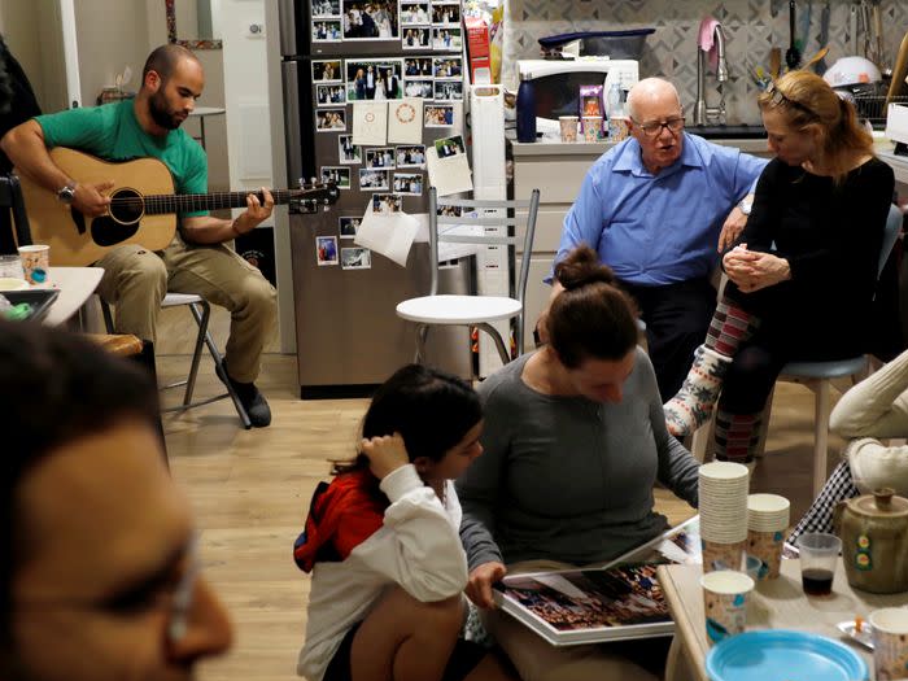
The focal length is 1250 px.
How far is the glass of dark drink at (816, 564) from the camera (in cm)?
171.8
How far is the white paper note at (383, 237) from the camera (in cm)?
450.8
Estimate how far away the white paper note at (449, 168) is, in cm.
450.8
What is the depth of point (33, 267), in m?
3.184
